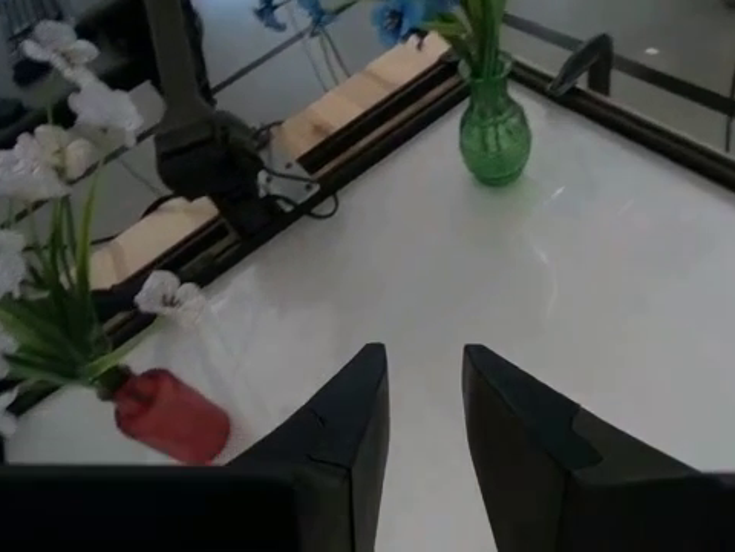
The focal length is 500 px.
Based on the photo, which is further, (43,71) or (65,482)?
(43,71)

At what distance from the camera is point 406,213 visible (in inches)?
22.00

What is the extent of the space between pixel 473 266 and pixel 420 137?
212mm

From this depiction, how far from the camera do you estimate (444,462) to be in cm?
39.6

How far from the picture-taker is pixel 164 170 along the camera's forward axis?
490mm

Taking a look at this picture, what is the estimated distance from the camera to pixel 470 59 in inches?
16.85

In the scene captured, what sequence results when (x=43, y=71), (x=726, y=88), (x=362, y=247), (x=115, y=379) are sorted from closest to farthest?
(x=115, y=379), (x=362, y=247), (x=43, y=71), (x=726, y=88)

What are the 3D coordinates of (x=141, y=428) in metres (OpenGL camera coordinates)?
(-0.176, -0.119, -0.392)

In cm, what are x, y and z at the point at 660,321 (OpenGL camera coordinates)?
(24.4, -3.8, -40.7)

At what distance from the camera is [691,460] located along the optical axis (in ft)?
1.134

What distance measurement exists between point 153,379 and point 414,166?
14.40 inches

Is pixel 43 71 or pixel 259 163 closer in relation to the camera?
pixel 259 163

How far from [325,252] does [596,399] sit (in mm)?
312

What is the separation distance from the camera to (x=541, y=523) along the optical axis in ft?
0.219

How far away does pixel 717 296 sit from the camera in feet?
1.326

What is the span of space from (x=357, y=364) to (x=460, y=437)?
33.9 cm

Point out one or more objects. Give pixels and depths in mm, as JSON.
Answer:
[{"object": "red vase", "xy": [170, 414], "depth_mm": 405}]

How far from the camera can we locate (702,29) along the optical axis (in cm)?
176.6
